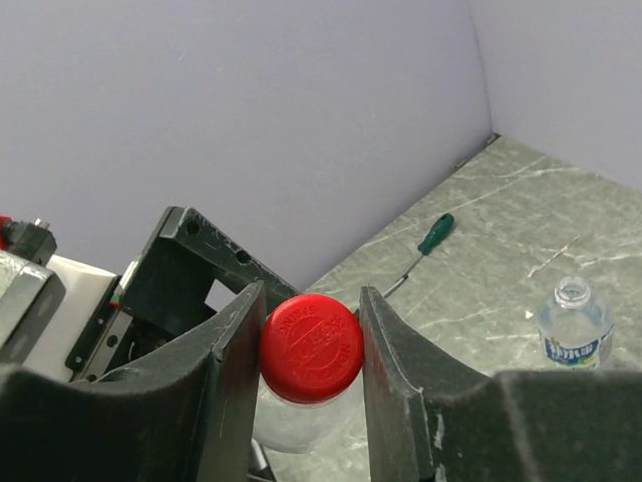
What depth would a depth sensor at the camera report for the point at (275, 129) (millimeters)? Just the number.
696
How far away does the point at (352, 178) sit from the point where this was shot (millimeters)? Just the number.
805
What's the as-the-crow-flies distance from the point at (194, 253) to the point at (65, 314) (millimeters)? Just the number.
65
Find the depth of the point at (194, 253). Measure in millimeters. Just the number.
232
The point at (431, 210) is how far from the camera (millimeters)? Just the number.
835
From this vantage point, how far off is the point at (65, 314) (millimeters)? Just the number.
200
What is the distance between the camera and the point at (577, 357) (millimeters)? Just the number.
451
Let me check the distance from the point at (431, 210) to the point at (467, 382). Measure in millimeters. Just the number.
791
